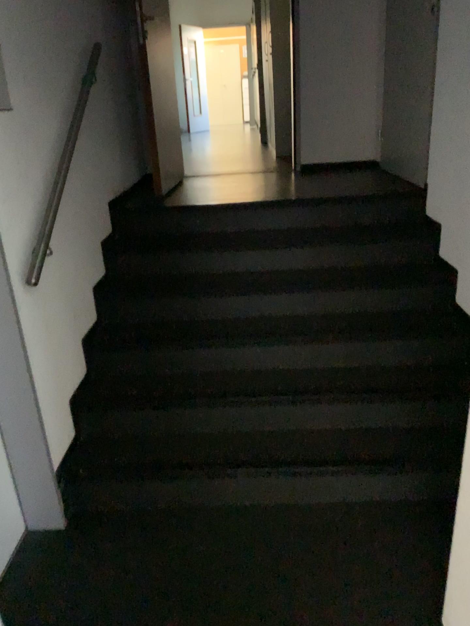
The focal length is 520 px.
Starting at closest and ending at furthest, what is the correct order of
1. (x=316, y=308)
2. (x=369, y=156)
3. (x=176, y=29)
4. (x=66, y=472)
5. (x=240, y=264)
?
1. (x=66, y=472)
2. (x=316, y=308)
3. (x=240, y=264)
4. (x=176, y=29)
5. (x=369, y=156)

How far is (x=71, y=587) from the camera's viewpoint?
1849 millimetres

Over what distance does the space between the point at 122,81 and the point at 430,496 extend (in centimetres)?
315

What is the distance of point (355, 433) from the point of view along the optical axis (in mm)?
2270

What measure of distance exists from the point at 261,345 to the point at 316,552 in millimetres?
985

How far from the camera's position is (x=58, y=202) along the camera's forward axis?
2252 mm

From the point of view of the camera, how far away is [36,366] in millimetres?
1972

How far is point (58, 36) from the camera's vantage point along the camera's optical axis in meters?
2.33

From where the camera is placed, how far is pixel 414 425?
90.1 inches

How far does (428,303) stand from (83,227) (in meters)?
1.78

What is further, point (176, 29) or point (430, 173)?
point (176, 29)

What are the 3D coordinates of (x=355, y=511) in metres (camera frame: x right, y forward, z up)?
(0.49, 2.11, -0.83)

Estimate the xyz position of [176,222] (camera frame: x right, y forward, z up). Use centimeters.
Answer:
(-34, 313, 50)

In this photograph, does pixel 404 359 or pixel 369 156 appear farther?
pixel 369 156

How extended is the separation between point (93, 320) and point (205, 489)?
3.50 feet

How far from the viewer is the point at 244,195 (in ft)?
11.2

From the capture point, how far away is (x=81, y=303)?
254 centimetres

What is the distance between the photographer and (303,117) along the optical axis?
407cm

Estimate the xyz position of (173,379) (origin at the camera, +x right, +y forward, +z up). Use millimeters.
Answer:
(-284, 2480, -345)

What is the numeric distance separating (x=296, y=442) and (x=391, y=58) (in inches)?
103

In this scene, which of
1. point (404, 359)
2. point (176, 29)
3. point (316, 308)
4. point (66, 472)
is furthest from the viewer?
point (176, 29)

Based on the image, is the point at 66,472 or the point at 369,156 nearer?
the point at 66,472

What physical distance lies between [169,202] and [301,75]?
1475 mm
